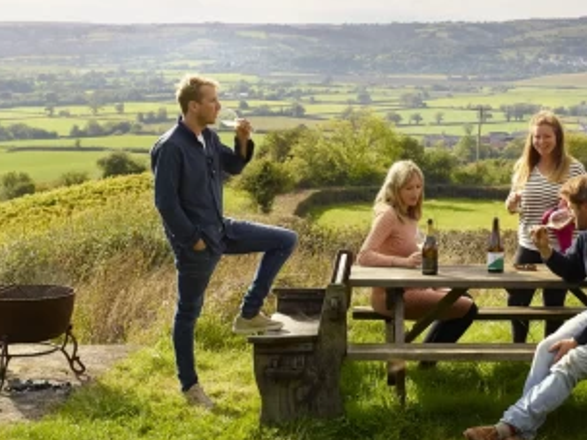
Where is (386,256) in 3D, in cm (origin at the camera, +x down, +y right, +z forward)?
(25, 65, 691)

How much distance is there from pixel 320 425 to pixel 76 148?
68.5 meters

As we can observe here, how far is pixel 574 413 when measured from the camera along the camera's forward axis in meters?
6.00

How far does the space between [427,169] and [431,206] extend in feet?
22.7

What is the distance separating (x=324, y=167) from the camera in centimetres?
4654

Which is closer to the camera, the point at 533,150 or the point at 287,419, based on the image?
the point at 287,419

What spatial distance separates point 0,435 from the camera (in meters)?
6.00

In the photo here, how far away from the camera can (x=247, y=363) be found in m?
7.65

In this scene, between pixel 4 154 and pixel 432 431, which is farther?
pixel 4 154

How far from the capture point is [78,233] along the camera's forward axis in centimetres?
1624

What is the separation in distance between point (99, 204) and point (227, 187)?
37.0 feet

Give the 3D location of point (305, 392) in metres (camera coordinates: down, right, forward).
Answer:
(1.00, 0.08, 5.92)

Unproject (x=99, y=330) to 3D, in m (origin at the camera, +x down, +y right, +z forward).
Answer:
(1.00, -1.76, 9.55)

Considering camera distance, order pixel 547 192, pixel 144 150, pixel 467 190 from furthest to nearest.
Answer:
pixel 144 150, pixel 467 190, pixel 547 192

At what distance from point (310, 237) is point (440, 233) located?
21.6 feet

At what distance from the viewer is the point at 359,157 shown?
154 feet

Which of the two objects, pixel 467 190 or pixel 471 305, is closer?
pixel 471 305

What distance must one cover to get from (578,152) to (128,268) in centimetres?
3030

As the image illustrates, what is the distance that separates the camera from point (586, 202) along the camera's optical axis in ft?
17.9

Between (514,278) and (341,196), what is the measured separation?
122ft

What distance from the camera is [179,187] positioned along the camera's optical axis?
637 centimetres

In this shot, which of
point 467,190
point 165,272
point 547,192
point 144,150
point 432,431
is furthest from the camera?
point 144,150

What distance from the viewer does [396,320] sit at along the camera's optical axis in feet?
21.1
